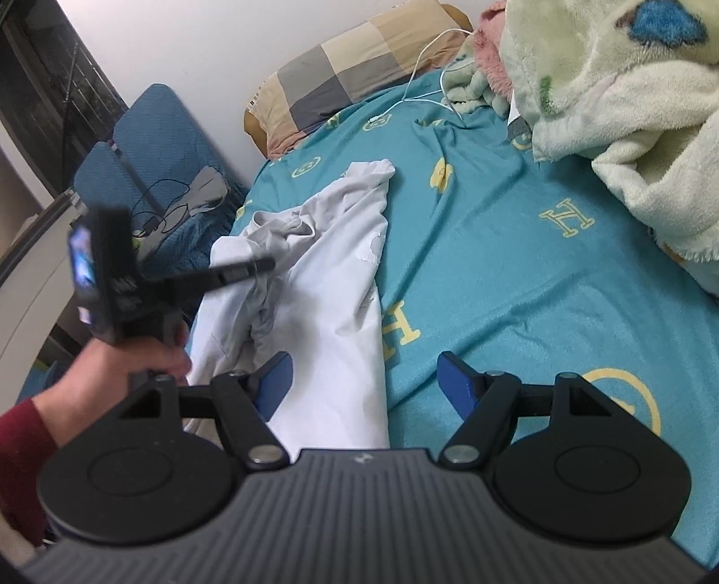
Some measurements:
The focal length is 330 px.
Where along the depth axis is pixel (625, 176), counting from the camera? In cm, please. Answer in a sentence. Answer: The distance between the camera and pixel (625, 176) comes out to 15 cm.
camera to pixel (457, 245) distance pls
In cm, please. Tell me briefly. Answer: The depth of pixel (457, 245) is 30 cm.
Tell me: pixel (491, 50) or pixel (512, 316), which is nearer the camera? Answer in a sentence. Answer: Of pixel (491, 50) and pixel (512, 316), the shallower in depth is pixel (512, 316).
What depth does the camera see pixel (262, 161) at? In cm, please. Tell me briefly. Answer: In camera coordinates, pixel (262, 161) has a depth of 123 cm.
So how far away from us is pixel (539, 271) in this picture? In cm, please. Tell me briefly. Answer: The distance between the lens and pixel (539, 271) is 24 cm.
How far is pixel (163, 261) to pixel (539, 271)? In cm, please. Tell me briefly. Answer: Going straight from pixel (163, 261) to pixel (539, 271) covers 111 cm.
Pixel (457, 245) and pixel (625, 176): distance? In cm, please. Answer in a sentence. Answer: The vector from pixel (457, 245) to pixel (625, 176) has a length of 17 cm.
From this vantage point, how far off is pixel (163, 261)? In cm, please. Answer in a sentence. Answer: Seen from the camera, pixel (163, 261) lies at a depth of 98 cm.
